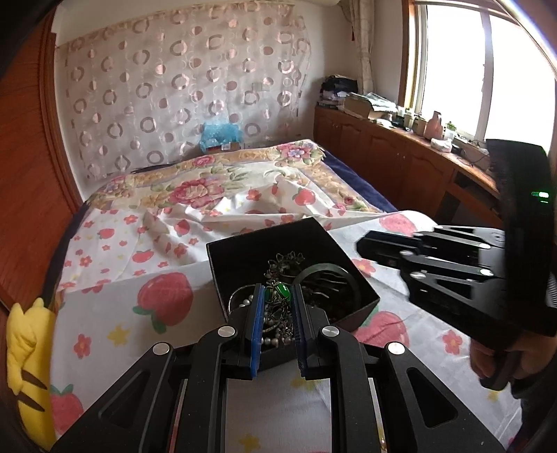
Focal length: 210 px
measured depth of the spot at pixel column 236, row 405	0.14m.
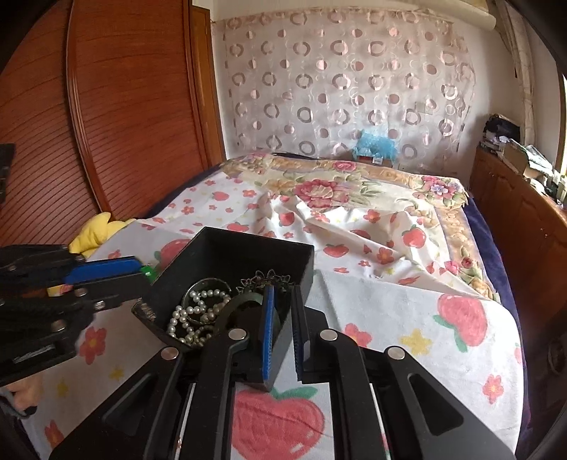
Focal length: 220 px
measured depth of the spot at pixel column 223, row 81	1.68m.
